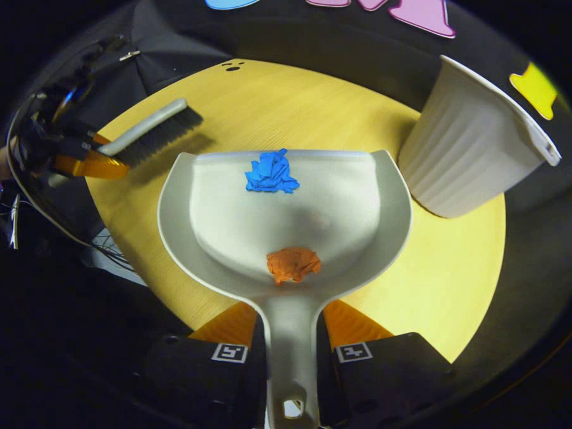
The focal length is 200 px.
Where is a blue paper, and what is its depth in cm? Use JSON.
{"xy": [270, 178], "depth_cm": 17.6}
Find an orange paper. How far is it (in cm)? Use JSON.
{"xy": [292, 262], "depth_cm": 14.7}
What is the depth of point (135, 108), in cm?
43.6
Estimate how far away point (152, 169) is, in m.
0.291
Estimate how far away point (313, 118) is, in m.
0.342
